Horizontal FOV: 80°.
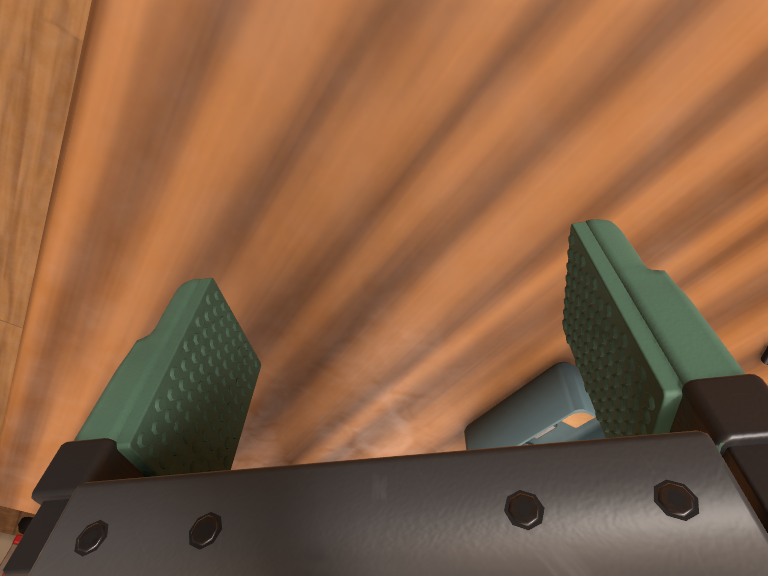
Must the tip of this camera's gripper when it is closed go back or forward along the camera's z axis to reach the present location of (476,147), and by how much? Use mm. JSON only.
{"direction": "forward", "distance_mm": 129}

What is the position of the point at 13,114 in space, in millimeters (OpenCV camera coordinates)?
(-908, -425, 1115)

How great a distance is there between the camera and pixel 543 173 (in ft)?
0.884

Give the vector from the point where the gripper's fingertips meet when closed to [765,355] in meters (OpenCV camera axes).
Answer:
(0.299, 0.049, 0.228)

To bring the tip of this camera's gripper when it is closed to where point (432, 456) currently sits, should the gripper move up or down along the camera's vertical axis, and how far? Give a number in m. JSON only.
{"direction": "down", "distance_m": 0.020}

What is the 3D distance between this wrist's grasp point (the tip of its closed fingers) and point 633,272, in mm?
62

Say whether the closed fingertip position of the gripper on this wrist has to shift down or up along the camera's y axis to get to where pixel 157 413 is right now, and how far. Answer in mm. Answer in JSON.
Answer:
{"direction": "down", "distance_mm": 22}

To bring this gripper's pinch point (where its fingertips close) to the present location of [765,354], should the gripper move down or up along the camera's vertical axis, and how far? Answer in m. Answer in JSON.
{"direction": "down", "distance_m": 0.048}

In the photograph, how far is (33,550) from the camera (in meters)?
0.074

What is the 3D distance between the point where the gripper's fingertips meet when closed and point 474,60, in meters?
0.162

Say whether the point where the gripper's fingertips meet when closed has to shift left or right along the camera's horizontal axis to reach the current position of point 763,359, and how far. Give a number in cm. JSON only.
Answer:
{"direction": "right", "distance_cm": 29.9}

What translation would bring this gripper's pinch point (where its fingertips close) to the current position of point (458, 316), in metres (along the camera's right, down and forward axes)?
(0.054, 0.017, 0.216)

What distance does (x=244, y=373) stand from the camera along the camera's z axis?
0.444 feet

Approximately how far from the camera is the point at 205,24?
0.733 feet

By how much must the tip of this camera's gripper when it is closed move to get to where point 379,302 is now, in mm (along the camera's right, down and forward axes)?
(-6, 6, 208)

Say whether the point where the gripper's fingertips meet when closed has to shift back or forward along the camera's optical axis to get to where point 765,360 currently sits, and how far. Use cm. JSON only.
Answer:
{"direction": "forward", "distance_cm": 22.9}

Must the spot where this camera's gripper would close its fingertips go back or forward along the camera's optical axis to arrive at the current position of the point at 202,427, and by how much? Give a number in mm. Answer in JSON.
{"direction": "back", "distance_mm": 21}
